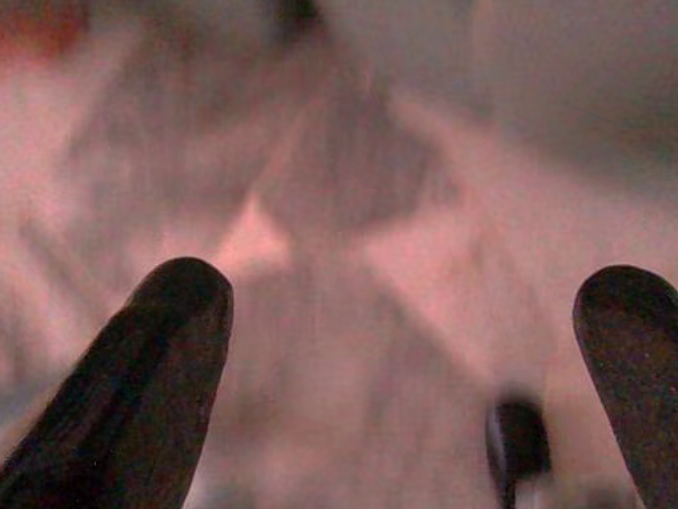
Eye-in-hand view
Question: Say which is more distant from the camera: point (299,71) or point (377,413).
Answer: Point (299,71).

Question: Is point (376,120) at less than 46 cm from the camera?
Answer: No.

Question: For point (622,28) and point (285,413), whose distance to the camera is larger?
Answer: Point (285,413).

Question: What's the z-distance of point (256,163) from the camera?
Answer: 76.1 cm.

